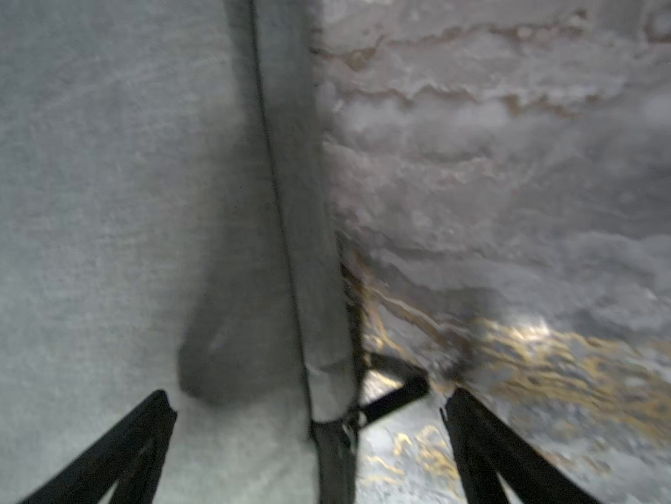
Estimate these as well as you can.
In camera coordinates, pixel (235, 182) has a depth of 3.4 in.
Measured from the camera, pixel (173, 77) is 3.1 in away.
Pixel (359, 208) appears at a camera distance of 4.2 in.
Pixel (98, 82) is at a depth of 3.1 in.
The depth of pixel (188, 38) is 3.0 in.
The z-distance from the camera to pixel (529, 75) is 3.6 in.
